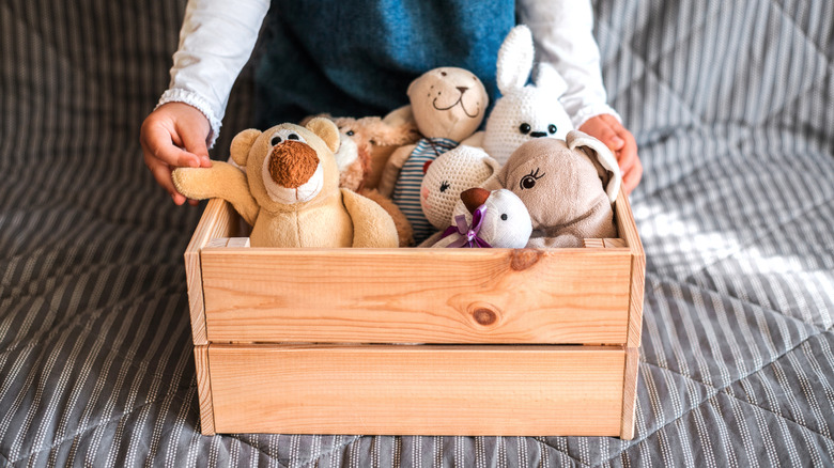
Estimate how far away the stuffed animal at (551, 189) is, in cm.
73.3
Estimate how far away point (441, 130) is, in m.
0.900
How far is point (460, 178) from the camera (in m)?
0.819
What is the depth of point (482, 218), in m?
0.700
